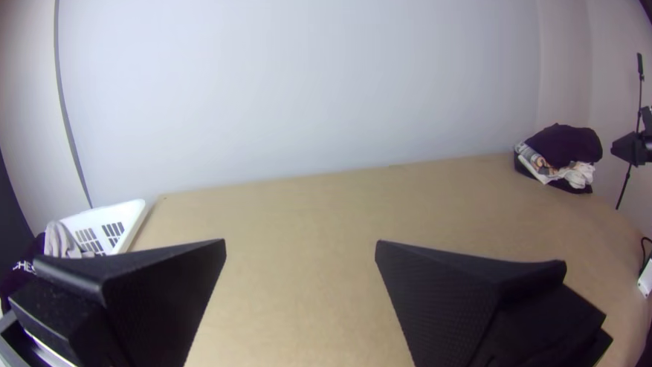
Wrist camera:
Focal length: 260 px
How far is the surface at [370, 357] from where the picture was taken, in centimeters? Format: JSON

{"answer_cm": 21.6}

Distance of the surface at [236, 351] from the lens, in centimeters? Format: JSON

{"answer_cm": 21.8}

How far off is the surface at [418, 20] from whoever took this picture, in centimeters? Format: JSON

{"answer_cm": 61.0}

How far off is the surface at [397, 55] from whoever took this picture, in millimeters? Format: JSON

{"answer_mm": 645}

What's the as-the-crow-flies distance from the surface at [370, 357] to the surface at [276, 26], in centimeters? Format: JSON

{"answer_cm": 68.0}

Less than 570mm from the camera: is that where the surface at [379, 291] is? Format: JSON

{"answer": true}

